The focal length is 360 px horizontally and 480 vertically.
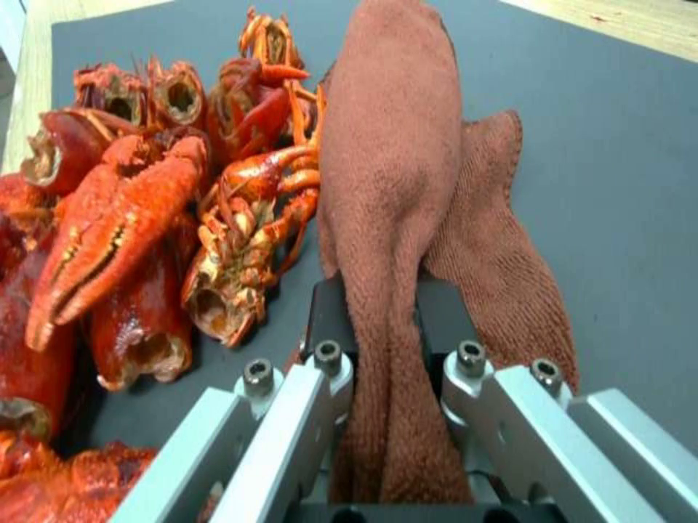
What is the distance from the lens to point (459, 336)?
0.320 ft

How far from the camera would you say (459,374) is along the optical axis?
0.089 metres

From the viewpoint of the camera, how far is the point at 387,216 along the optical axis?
4.64 inches

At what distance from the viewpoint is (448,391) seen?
3.51 inches

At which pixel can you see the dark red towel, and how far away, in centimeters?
[397,167], 12.4 centimeters

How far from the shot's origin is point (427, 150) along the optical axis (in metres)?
0.132

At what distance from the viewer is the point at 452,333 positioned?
0.098m
